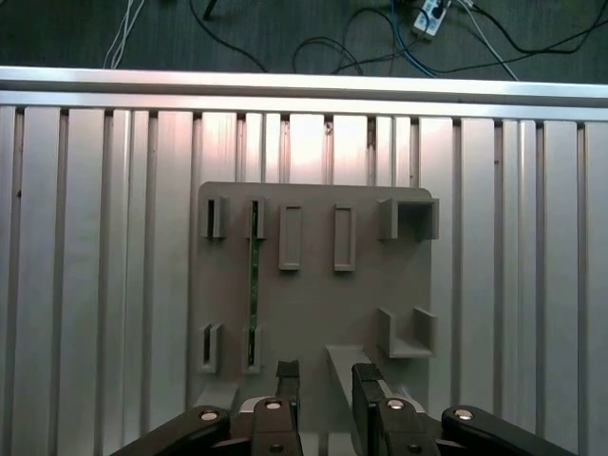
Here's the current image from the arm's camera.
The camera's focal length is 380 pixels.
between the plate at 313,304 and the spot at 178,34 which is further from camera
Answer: The spot at 178,34
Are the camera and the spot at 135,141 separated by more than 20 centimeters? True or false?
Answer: True
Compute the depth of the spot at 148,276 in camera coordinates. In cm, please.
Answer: 33.6 centimeters
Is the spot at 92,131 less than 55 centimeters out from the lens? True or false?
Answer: True
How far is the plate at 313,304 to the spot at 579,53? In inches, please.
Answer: 56.9 inches
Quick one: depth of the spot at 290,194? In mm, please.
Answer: 332 millimeters
